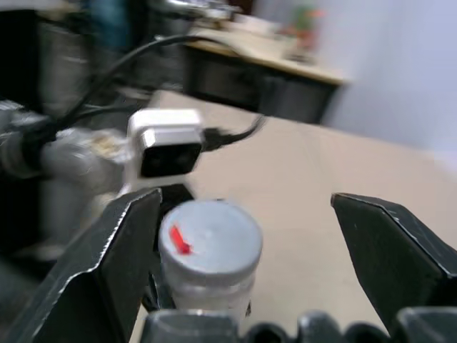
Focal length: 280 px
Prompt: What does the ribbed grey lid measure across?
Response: Approx. 1.9 inches.

